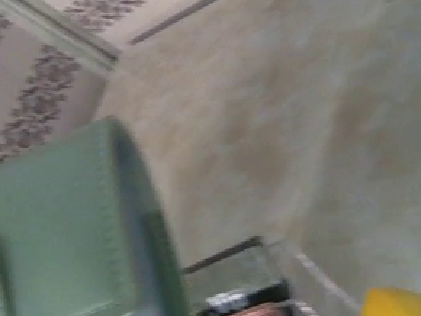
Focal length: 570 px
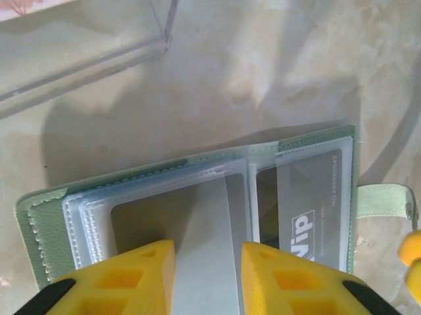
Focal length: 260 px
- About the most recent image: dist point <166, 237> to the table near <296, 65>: 0.097 metres
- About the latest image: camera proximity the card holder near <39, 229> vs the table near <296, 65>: The card holder
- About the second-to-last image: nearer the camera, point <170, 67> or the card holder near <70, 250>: The card holder near <70, 250>
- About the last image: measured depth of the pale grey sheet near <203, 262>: 0.102 metres
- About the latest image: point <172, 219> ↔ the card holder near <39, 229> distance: 0.043 metres
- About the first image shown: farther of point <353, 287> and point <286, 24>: Point <286, 24>
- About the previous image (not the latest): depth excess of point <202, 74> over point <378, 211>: 0.262 metres
